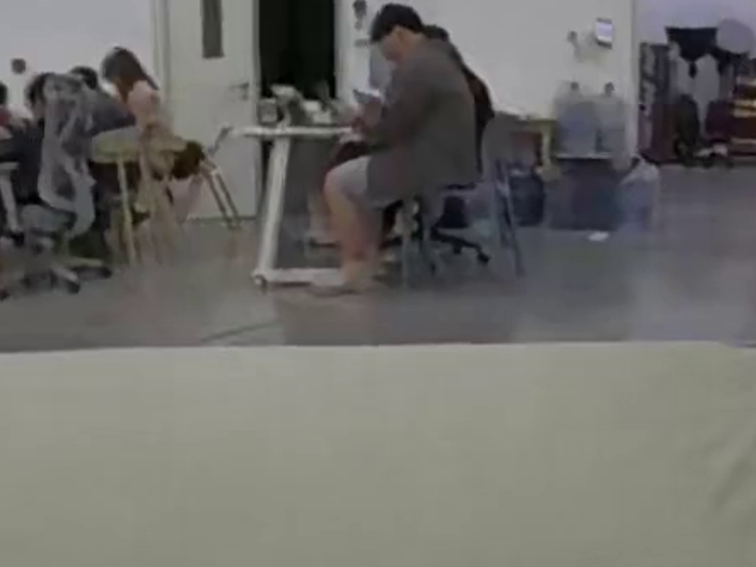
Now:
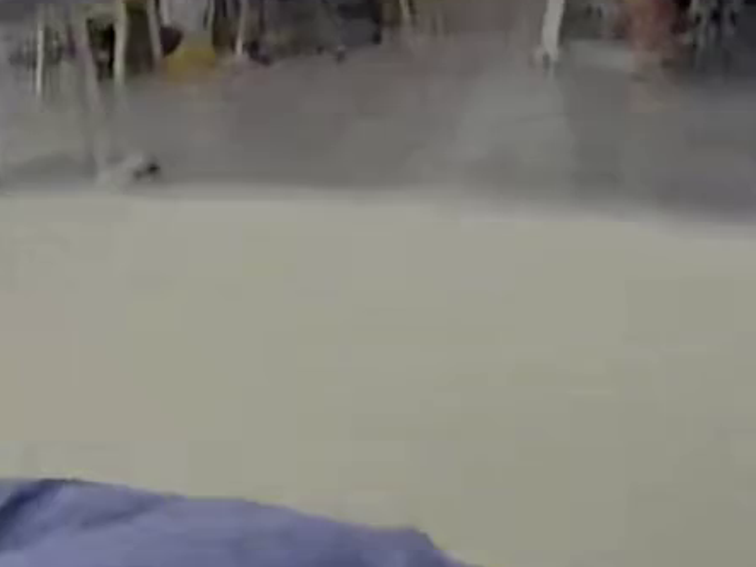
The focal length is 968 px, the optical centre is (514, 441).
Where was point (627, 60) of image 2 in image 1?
[337, 277]
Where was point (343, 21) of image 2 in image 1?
[74, 258]
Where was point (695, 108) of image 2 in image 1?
[402, 310]
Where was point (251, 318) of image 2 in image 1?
[29, 421]
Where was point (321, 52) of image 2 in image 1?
[54, 285]
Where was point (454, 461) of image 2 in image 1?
[199, 482]
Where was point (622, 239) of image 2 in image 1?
[325, 358]
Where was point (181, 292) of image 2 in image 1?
out of view
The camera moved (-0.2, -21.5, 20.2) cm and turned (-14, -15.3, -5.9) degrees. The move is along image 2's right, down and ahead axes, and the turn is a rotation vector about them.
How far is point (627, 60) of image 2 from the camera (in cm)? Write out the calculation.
Match in image 1: (337, 277)
Lens distortion: too large to triangulate
Depth ≈ 397.6 cm
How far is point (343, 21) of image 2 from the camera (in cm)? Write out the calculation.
Match in image 1: (74, 258)
Lens distortion: too large to triangulate
Depth ≈ 443.3 cm
